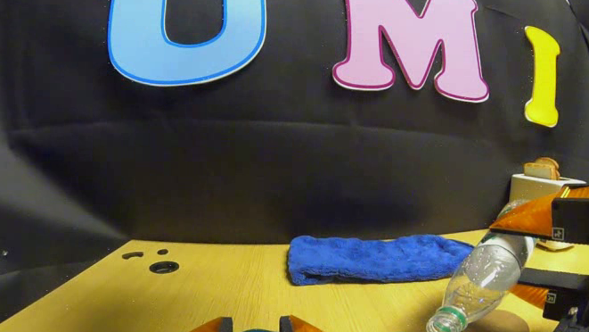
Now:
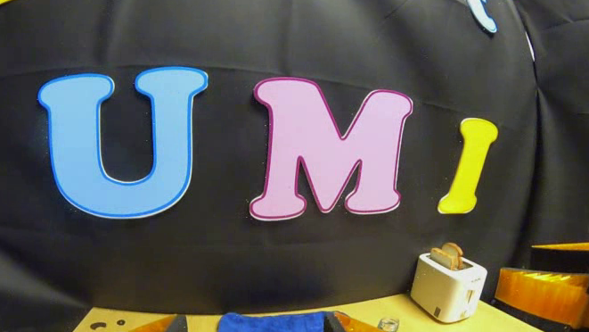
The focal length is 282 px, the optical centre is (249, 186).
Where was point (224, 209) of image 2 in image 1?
[303, 78]
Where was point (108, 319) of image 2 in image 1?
[147, 249]
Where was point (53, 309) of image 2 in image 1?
[80, 237]
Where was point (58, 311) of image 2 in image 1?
[86, 241]
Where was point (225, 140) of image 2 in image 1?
[301, 8]
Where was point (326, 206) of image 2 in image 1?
[416, 82]
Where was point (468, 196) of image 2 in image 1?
[550, 108]
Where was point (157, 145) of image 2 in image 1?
[228, 9]
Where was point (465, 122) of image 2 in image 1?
[528, 29]
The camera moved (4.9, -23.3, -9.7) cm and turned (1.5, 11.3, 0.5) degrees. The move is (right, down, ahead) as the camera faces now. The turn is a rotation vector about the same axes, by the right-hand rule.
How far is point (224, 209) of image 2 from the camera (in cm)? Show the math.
Match in image 1: (303, 78)
Lens distortion: too large to triangulate
Depth ≈ 52.6 cm
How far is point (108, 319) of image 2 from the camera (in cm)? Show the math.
Match in image 1: (147, 249)
Lens distortion: too large to triangulate
Depth ≈ 60.3 cm
